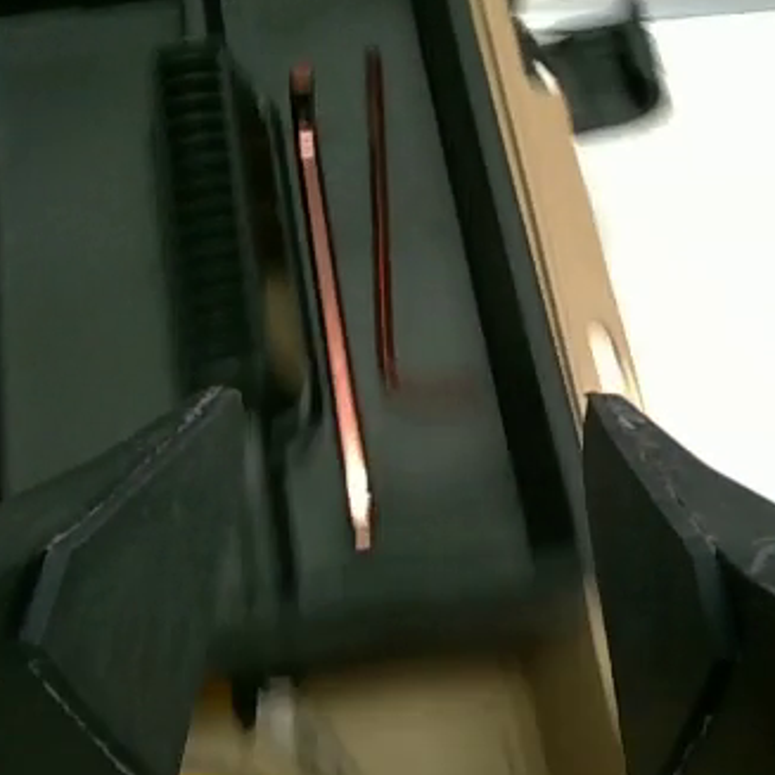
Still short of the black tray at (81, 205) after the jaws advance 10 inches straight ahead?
No.
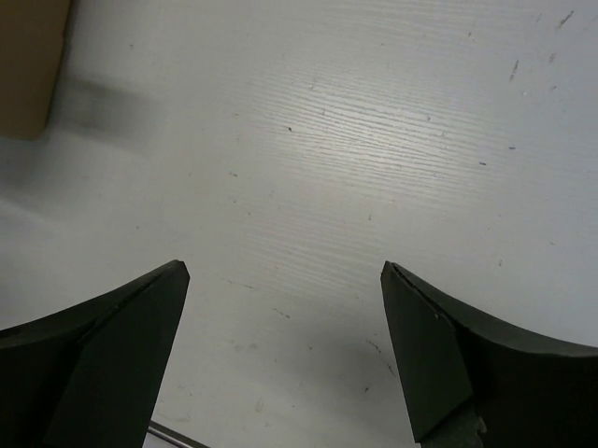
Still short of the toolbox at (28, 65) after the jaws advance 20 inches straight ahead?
No.
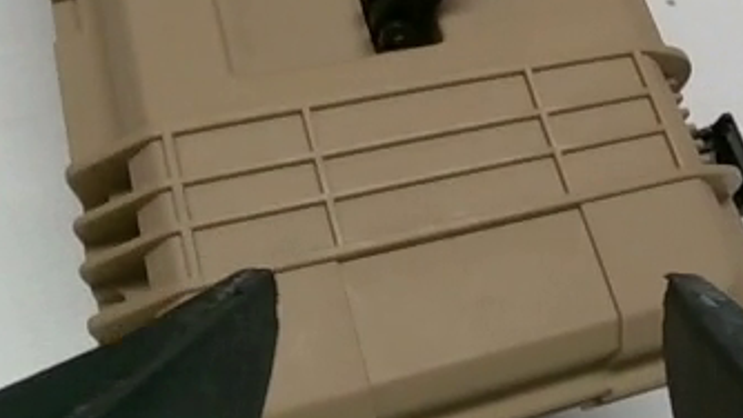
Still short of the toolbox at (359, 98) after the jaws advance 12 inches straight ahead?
No.
